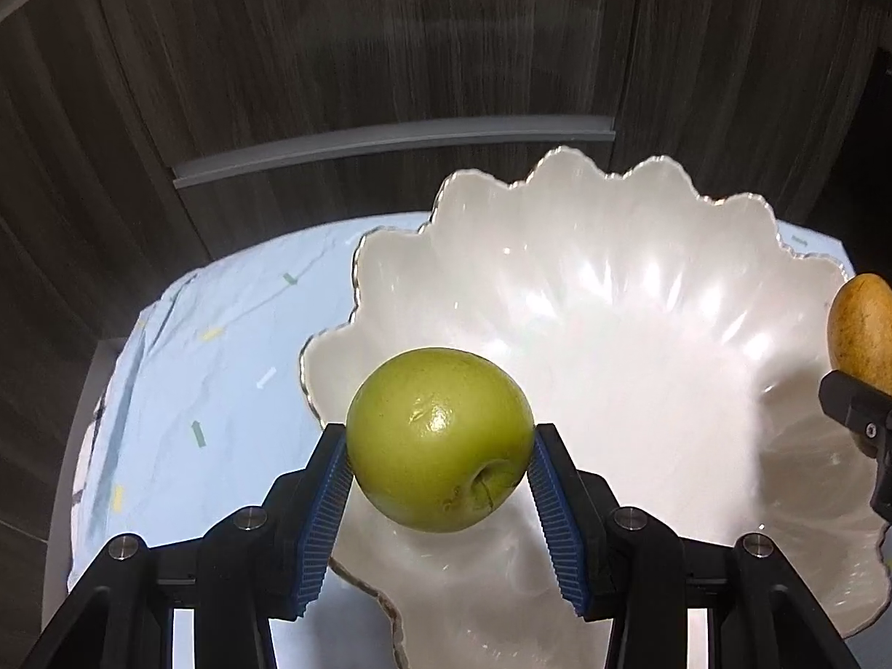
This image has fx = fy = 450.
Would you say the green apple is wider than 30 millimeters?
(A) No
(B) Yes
B
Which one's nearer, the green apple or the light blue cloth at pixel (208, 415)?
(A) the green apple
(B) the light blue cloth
A
